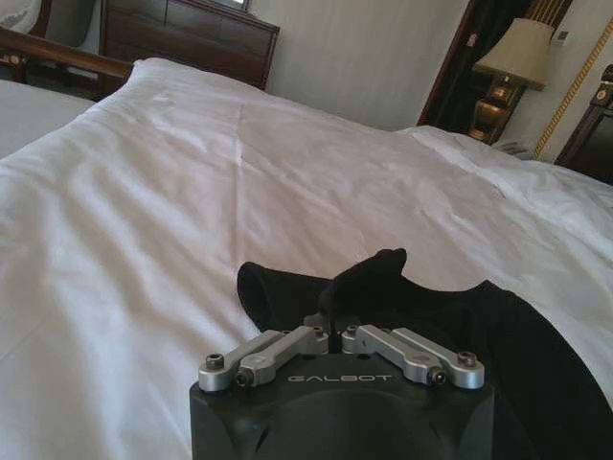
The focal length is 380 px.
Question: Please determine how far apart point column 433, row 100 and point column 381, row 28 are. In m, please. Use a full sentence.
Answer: The distance separating point column 433, row 100 and point column 381, row 28 is roughly 0.8 m.

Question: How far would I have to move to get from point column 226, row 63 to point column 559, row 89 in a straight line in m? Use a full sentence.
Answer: From point column 226, row 63 to point column 559, row 89 it is 2.2 m.

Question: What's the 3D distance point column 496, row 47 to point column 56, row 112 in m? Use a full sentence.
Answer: Measured point to point, point column 496, row 47 and point column 56, row 112 are 2.3 m apart.

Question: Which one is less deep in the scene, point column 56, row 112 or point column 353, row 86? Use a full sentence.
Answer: Of point column 56, row 112 and point column 353, row 86, the camera is closer to point column 56, row 112.

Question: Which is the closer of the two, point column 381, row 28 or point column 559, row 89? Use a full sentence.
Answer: Of the two, point column 381, row 28 and point column 559, row 89, the one nearest the camera is point column 559, row 89.

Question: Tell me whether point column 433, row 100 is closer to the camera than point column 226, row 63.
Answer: no

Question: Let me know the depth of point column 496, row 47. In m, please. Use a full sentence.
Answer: The camera is separated from point column 496, row 47 by 2.2 m.

